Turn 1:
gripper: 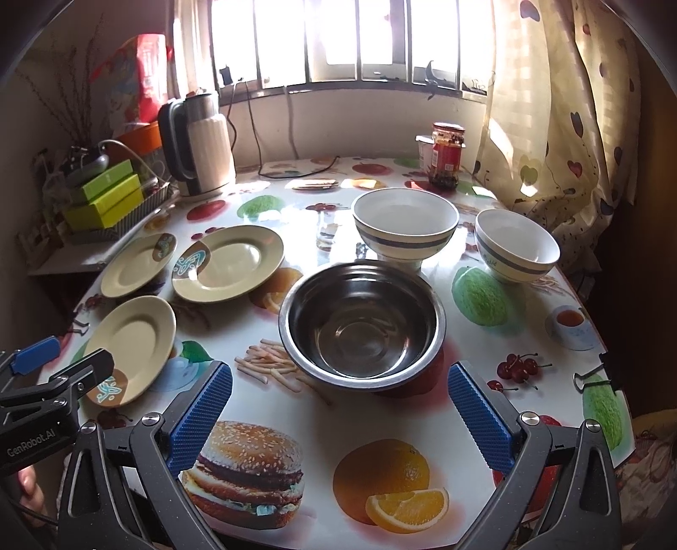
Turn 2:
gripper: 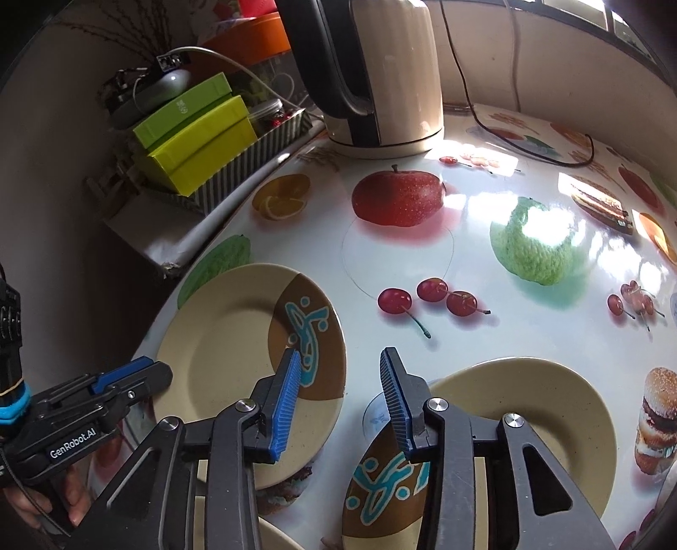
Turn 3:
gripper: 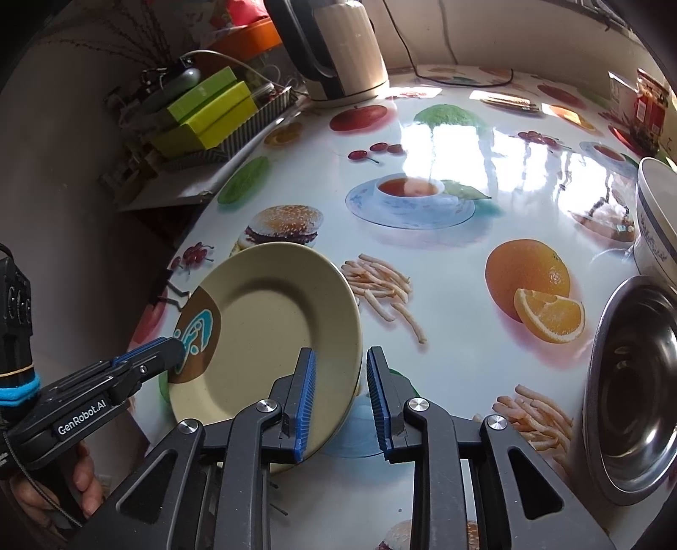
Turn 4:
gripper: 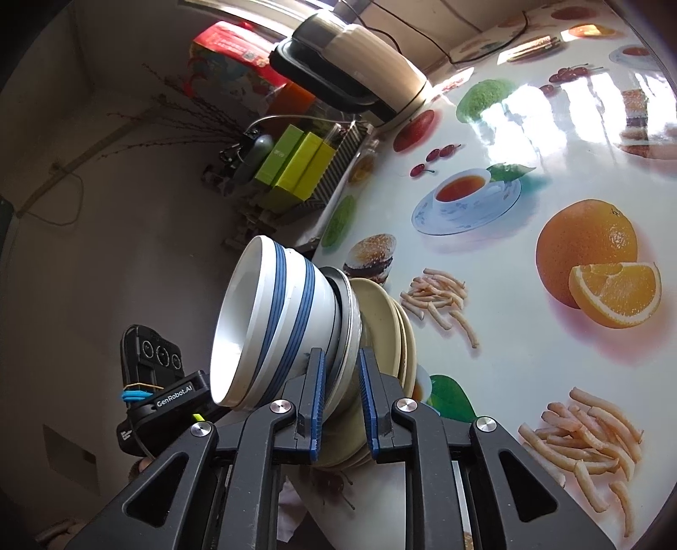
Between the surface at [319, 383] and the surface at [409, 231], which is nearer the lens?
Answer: The surface at [319, 383]
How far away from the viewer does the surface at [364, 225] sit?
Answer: 309 millimetres
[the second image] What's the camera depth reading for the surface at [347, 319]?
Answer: 160 millimetres
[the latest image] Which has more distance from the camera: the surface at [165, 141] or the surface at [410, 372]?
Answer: The surface at [165, 141]
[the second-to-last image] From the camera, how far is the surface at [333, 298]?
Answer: 138 millimetres
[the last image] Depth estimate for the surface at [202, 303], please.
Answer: 997 millimetres
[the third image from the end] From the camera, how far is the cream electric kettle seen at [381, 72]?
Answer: 170 millimetres
